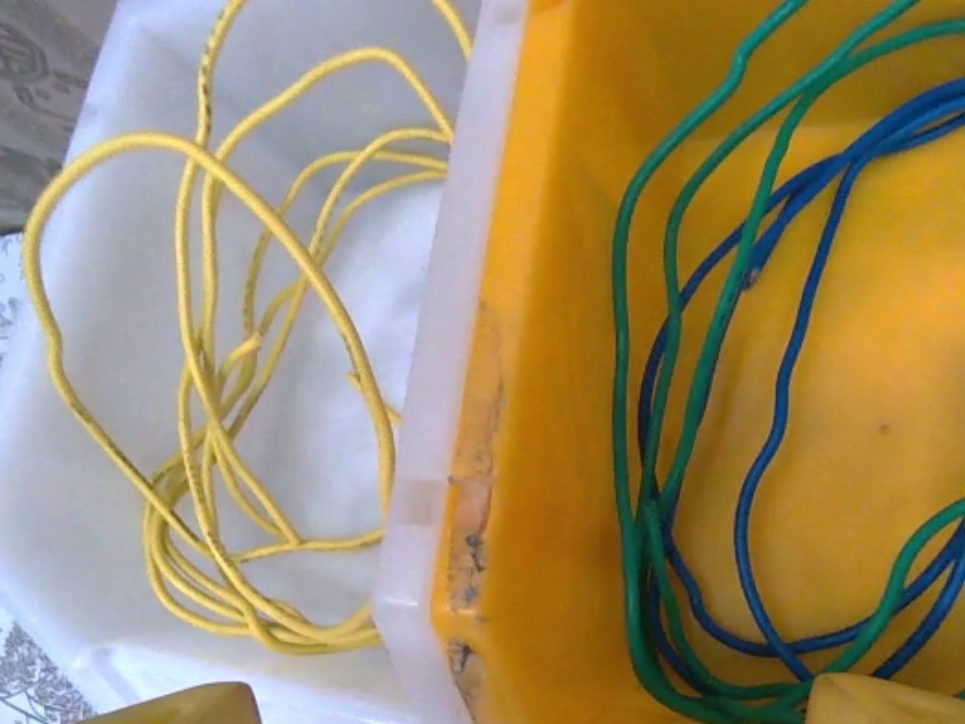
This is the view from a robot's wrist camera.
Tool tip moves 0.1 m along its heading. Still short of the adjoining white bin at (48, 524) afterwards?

no

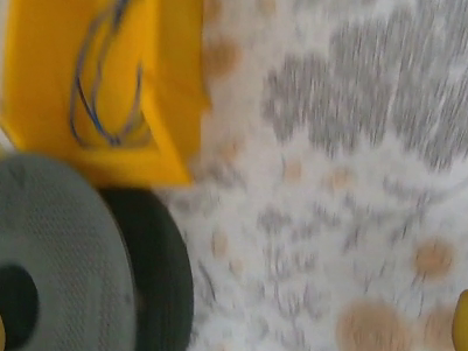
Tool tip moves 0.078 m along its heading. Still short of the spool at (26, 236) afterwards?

yes

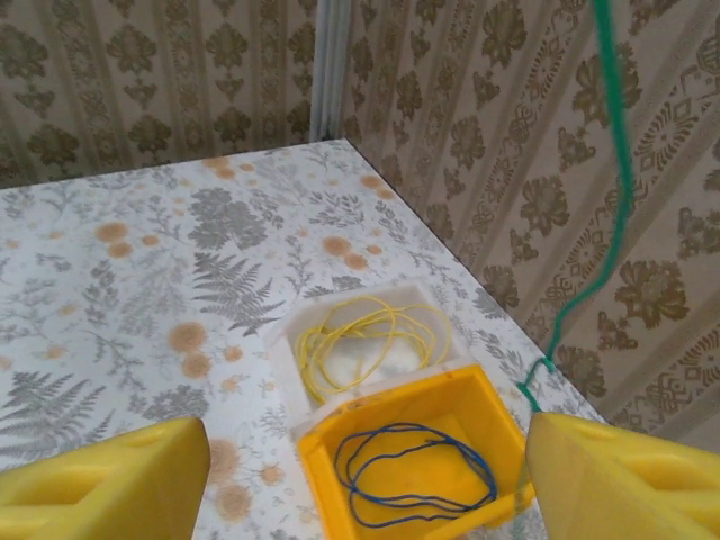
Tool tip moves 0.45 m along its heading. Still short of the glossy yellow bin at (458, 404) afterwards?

no

